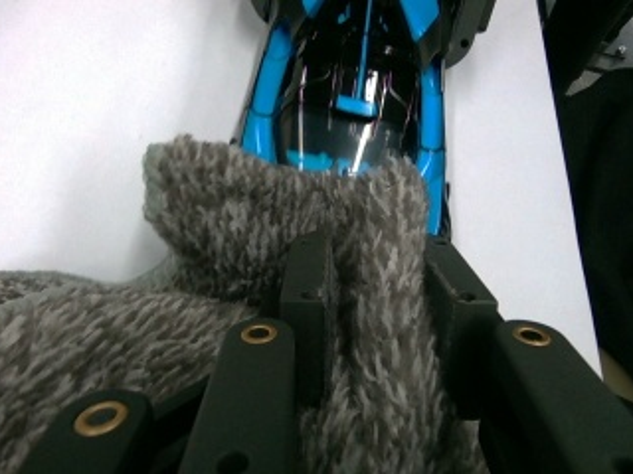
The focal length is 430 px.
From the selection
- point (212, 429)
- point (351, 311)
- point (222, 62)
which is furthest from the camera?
point (222, 62)

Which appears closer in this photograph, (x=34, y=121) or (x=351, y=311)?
(x=351, y=311)

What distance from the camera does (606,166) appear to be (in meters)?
0.268

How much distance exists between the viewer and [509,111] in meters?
0.179

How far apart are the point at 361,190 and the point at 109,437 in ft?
0.204

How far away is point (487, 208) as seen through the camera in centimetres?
15.8

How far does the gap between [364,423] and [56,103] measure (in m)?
0.152

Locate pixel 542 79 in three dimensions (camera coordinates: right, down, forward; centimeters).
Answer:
(10.2, -7.1, 18.9)

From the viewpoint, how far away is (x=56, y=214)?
13.7 centimetres

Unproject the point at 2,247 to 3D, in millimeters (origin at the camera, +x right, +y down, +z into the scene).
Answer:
(-94, 3, 131)

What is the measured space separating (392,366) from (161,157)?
0.062m

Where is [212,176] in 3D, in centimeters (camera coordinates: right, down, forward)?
(-2.2, -1.3, 9.1)

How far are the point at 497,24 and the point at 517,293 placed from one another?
133 millimetres

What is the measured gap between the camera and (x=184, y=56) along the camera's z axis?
0.169 m

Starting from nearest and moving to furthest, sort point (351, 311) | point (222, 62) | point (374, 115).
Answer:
point (351, 311) < point (374, 115) < point (222, 62)

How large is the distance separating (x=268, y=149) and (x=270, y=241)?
0.051 metres

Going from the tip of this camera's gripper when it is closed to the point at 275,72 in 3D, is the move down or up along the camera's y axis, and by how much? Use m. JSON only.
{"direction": "up", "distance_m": 0.061}

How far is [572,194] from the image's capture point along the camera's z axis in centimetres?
27.0

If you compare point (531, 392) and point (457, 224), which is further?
point (457, 224)

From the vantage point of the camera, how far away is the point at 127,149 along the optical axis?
0.150m

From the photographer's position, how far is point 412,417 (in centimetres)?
6.5

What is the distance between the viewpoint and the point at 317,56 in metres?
0.143

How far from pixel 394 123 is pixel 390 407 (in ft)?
0.326

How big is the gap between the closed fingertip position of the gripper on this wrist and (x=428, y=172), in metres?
0.035

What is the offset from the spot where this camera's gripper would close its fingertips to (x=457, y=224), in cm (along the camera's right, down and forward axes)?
(3.8, -1.2, 4.1)

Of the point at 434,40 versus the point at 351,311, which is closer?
the point at 351,311

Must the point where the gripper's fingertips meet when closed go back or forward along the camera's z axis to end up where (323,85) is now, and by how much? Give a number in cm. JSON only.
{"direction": "forward", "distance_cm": 2.7}
